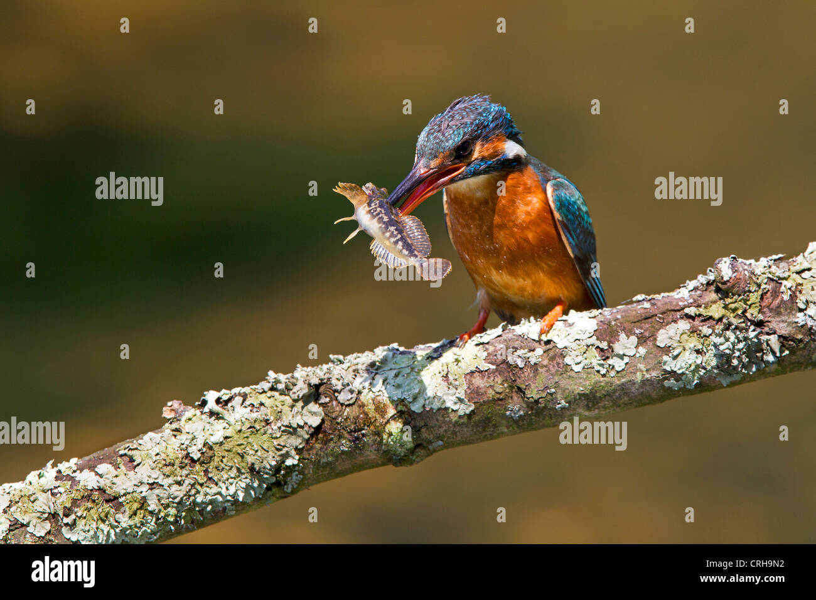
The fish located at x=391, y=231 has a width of 1.7 cm.
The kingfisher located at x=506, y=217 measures 5.2 cm across.
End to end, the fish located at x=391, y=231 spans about 4.5 cm.
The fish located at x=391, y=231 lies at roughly 38.0 cm from the camera.
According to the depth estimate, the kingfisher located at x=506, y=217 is 47.0 cm from the camera.
